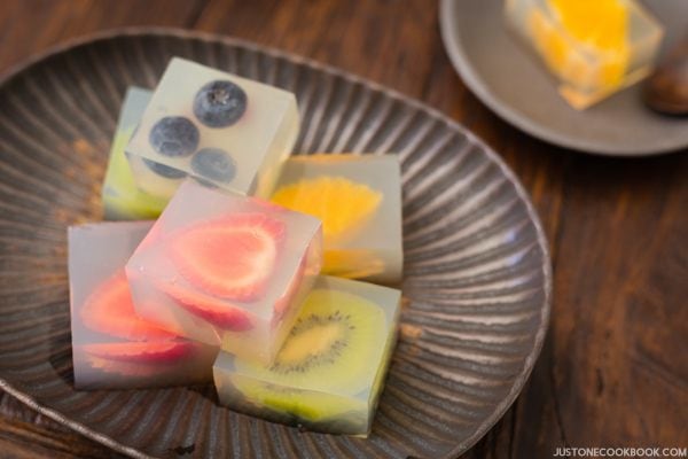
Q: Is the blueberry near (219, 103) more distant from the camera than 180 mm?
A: Yes
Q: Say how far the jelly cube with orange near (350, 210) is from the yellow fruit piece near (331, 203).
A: It comes to 6 mm.
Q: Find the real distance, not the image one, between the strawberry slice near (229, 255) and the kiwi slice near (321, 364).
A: ~37 mm
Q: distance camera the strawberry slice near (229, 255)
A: That's 372 mm.
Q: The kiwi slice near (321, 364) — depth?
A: 370 mm or so.
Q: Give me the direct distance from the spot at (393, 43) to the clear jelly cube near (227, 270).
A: approx 136 mm
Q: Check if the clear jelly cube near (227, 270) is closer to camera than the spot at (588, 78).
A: Yes
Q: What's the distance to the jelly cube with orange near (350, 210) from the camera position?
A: Roughly 403 mm.
